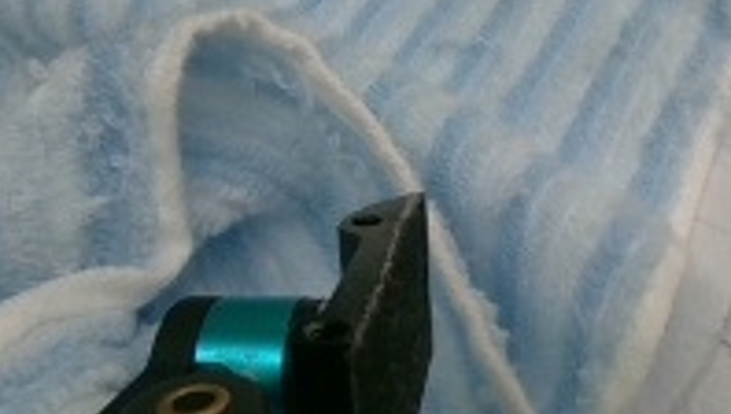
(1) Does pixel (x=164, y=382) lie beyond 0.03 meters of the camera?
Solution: Yep.
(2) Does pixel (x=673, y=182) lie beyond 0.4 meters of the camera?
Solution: Nope.
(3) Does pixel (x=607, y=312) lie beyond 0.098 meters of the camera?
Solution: Yep.
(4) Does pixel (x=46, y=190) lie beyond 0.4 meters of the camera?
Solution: Nope.
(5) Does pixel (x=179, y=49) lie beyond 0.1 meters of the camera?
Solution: Yep.
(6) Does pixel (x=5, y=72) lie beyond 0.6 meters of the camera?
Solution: Nope.
